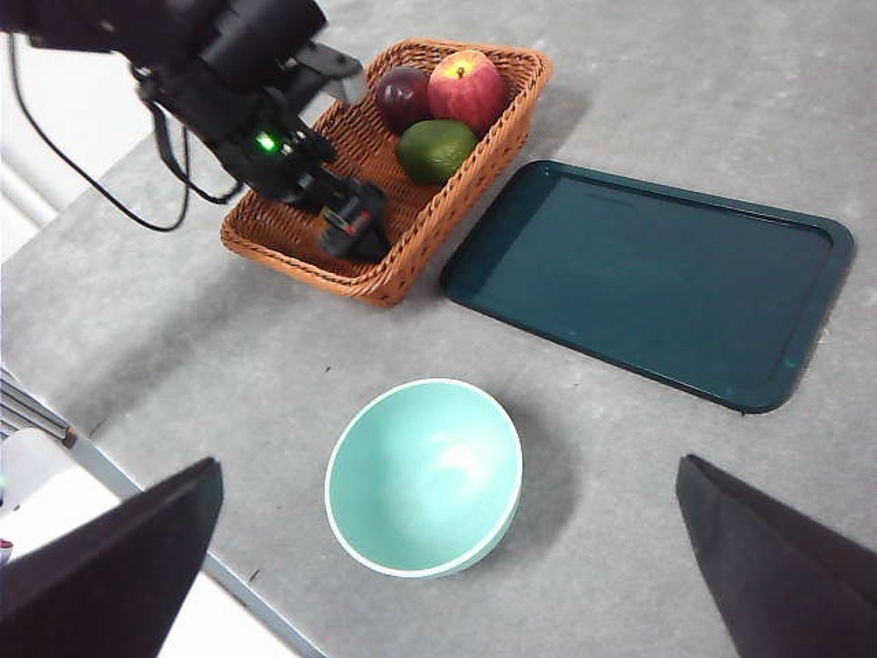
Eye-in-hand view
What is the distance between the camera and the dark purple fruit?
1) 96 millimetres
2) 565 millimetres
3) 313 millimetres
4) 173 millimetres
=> 2)
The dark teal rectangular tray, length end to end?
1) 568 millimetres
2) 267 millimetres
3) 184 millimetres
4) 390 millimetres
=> 2)
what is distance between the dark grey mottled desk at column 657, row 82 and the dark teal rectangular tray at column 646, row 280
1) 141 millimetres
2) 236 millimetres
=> 2)
